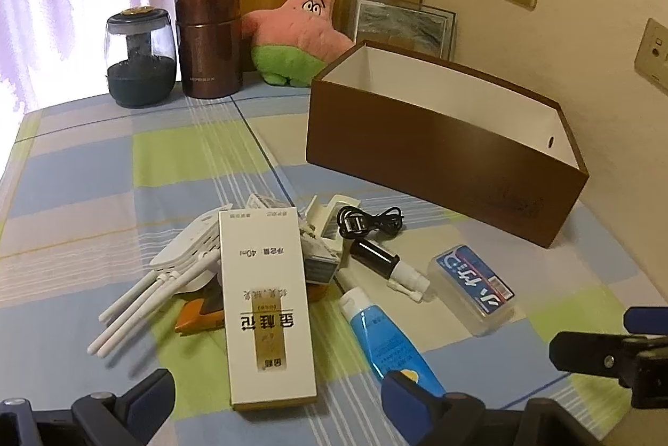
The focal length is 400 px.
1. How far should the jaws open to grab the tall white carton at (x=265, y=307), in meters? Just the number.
0.057
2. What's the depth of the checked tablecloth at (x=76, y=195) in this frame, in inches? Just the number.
17.4
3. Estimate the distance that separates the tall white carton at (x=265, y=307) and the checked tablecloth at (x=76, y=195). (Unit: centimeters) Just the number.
32.1
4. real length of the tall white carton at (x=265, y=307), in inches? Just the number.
5.5
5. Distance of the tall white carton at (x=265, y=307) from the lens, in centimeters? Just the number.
27.1
